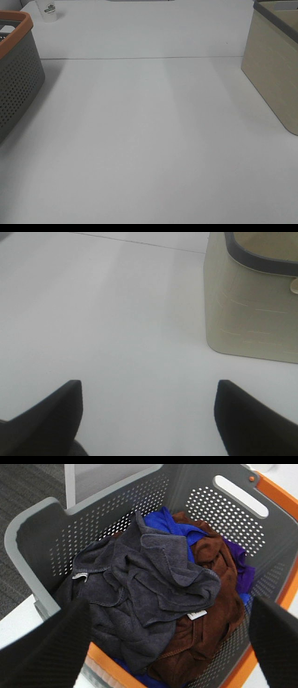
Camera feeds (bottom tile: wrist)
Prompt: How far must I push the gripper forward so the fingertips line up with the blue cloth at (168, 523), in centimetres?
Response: 35.5 cm or so.

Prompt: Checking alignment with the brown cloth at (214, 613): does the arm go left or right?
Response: Right, that's it.

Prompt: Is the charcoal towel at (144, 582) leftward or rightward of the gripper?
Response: Left, no doubt.

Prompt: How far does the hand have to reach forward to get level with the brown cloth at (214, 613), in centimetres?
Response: I'd say 22.7 cm.

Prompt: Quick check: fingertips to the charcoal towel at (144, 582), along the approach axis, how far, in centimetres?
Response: Approx. 23.4 cm.

